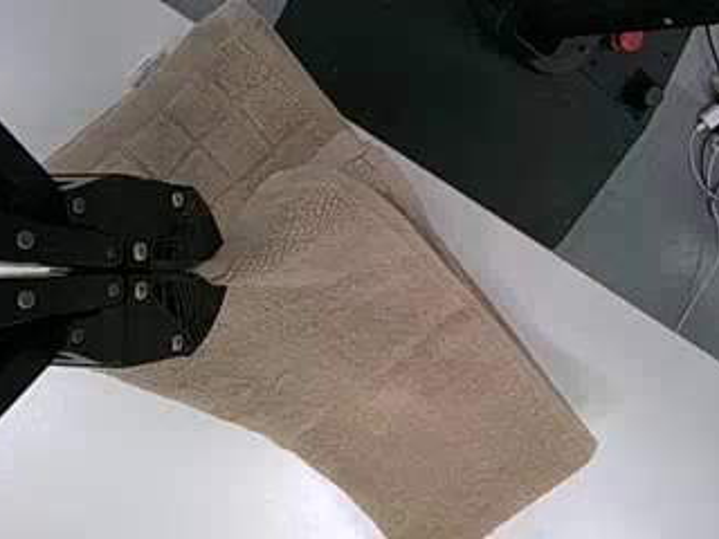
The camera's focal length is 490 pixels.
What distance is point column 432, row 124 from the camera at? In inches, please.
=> 29.5in.
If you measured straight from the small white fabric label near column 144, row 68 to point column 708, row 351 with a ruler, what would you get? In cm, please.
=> 173.8cm.
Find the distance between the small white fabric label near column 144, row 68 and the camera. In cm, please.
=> 26.1cm.
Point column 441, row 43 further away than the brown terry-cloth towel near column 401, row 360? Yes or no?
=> Yes.
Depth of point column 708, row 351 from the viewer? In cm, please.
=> 145.5cm.
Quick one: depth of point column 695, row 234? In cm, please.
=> 129.3cm.
